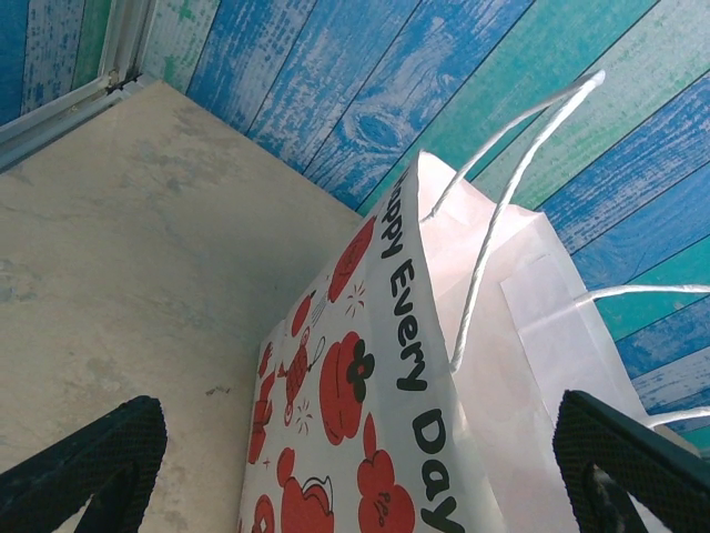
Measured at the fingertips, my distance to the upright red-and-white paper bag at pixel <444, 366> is 7.5 centimetres.
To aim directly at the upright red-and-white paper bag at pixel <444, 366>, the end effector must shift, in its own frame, down.
